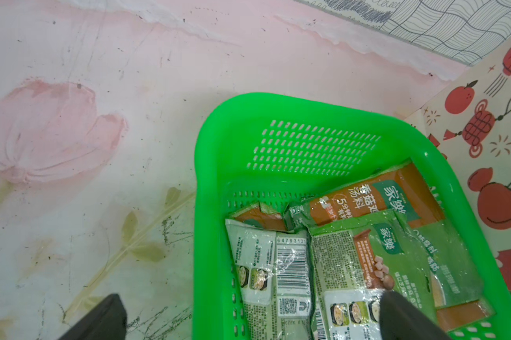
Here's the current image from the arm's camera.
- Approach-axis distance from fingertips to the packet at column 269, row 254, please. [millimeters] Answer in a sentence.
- The packet at column 269, row 254 lies ahead of the gripper tips, along the gripper axis, by 115 millimeters.
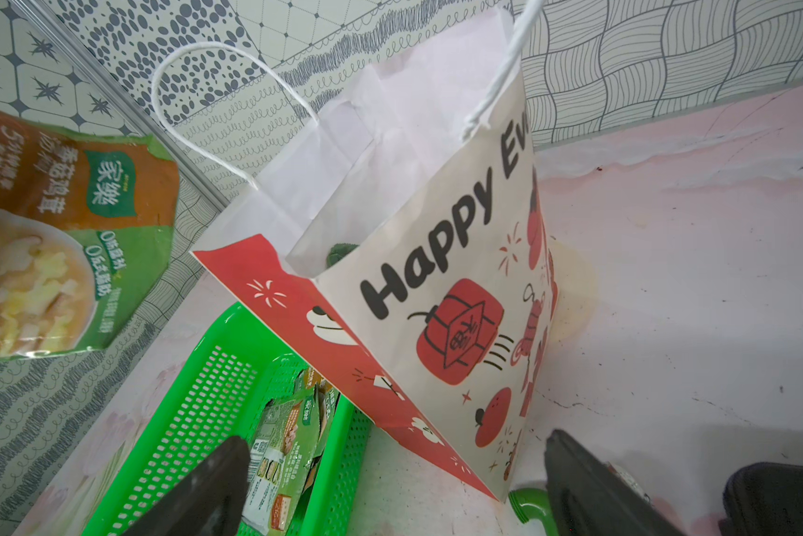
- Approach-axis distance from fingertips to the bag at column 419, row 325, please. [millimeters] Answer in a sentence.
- The bag at column 419, row 325 lies ahead of the gripper tips, along the gripper axis, by 47 millimeters.
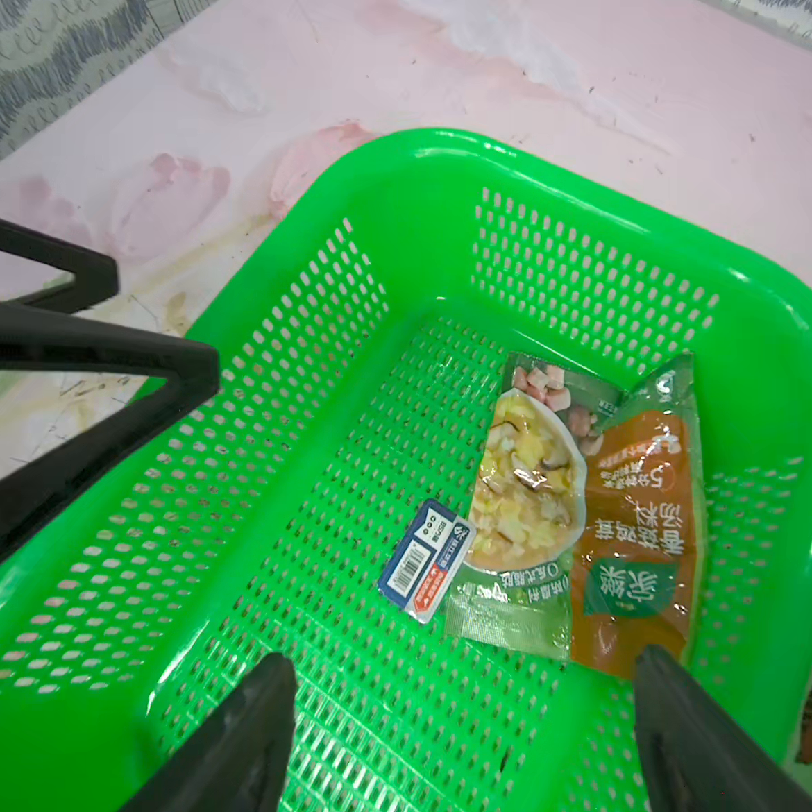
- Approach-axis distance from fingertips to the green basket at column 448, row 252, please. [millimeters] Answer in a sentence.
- The green basket at column 448, row 252 lies ahead of the gripper tips, along the gripper axis, by 226 millimeters.
